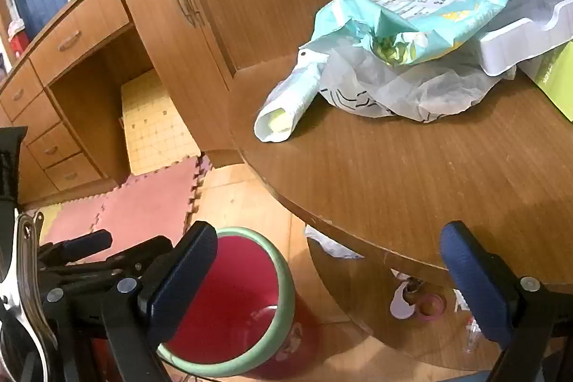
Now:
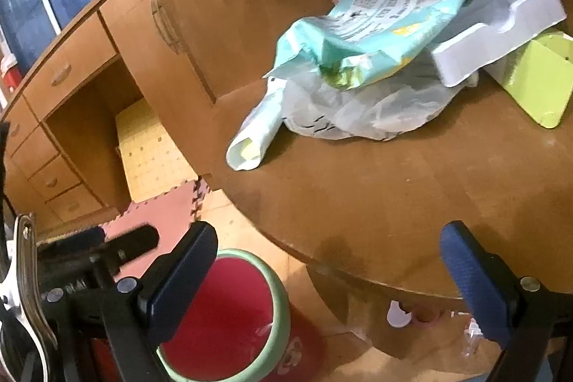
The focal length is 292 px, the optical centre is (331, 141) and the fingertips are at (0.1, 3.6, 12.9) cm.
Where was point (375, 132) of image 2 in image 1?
[418, 112]
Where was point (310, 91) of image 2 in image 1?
[353, 65]
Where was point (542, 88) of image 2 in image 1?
out of view
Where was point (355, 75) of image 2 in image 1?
[408, 52]
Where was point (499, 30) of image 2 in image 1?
[543, 27]
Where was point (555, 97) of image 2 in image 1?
out of view
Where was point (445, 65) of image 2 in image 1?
[489, 54]
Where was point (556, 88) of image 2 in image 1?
out of view
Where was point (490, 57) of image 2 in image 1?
[531, 52]
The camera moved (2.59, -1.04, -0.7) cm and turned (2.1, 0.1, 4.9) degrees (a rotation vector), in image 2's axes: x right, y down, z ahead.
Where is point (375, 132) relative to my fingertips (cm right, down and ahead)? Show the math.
Match in image 1: (418, 112)
Lens distortion: small
With the camera's turn undone = (418, 112) rotated by (-2.1, -0.1, -4.9) degrees = (415, 116)
Parallax in x = 415 − 375 = 40 px
Pixels from centre = 415 − 331 = 84 px
Depth = (focal length × move right − pixels from centre × move ahead) / parallax = (292 × 2.59 − 84 × (-0.7)) / 40 = (756.28 − (-58.8)) / 40 = 815.08 / 40 = 20.4 cm
Right of the camera = (x − centre x) × depth / focal length = (375 − 331) × 20.4 / 292 = 3.1 cm
Down from the camera = (y − centre y) × depth / focal length = (132 − 141) × 20.4 / 292 = -0.6 cm
Offset = (right, down, depth) − fingertips = (3.1, -0.6, 20.4) − (0.1, 3.6, 12.9) = (3.0, -4.2, 7.5) cm
Would the fingertips close on that exact spot? no
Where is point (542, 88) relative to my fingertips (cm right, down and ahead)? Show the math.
Match in image 1: out of view, so can't triangulate
Estimated depth ≈ 15.7 cm
Right of the camera ≈ 14.3 cm
Down from the camera ≈ -3.6 cm
Offset = (right, down, depth) − fingertips = (14.3, -3.6, 15.7) − (0.1, 3.6, 12.9) = (14.2, -7.2, 2.8) cm
Would the fingertips close on that exact spot? no
